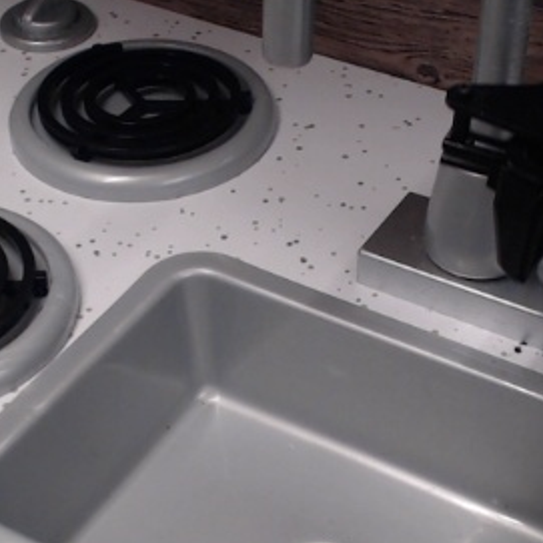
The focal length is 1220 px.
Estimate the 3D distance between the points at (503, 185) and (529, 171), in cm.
1.1
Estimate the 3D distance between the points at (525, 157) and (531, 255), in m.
0.05
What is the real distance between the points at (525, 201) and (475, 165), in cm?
2.4
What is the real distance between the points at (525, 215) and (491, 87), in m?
0.05
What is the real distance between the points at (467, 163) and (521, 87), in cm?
3.2
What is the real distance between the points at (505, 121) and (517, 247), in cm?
5.0
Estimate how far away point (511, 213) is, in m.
0.43
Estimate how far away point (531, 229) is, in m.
0.44
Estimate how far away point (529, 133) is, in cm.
40.9
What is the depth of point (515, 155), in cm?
42.2
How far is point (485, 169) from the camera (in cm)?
43.4
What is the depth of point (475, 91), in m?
0.42
